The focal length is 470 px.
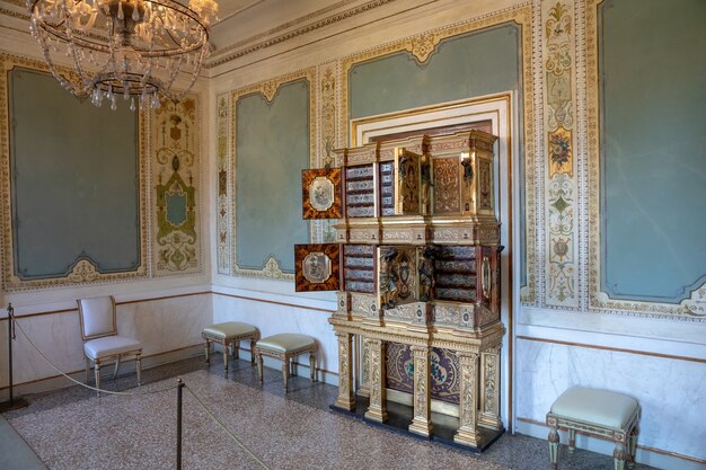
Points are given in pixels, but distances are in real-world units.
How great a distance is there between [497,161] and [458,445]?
2.29 metres

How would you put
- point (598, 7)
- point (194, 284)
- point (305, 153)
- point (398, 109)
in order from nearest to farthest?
point (598, 7) < point (398, 109) < point (305, 153) < point (194, 284)

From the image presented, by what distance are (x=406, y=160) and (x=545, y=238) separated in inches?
49.9

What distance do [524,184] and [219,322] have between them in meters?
4.47

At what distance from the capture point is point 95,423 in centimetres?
411

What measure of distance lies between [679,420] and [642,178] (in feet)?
5.53

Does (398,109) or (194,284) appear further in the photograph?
(194,284)

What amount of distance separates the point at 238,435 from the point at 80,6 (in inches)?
132

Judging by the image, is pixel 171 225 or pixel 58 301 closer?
pixel 58 301

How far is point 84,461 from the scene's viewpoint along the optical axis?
3.43 meters

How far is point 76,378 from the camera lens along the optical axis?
5281mm

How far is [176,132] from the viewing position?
625 cm

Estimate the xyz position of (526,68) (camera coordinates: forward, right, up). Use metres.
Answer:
(3.82, 1.40, 1.35)

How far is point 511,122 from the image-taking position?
12.7 ft

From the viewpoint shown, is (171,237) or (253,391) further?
(171,237)

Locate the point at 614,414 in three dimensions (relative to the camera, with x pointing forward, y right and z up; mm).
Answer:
(3004, 1663, -1142)

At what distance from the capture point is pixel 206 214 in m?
6.58

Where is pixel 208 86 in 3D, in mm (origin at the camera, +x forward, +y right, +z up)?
(6574, -2021, 2076)

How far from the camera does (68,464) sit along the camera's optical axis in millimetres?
3385

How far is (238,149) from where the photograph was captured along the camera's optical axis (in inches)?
244

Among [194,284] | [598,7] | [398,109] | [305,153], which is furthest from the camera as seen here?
[194,284]

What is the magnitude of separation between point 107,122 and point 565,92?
196 inches

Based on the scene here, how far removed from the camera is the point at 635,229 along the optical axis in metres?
3.38
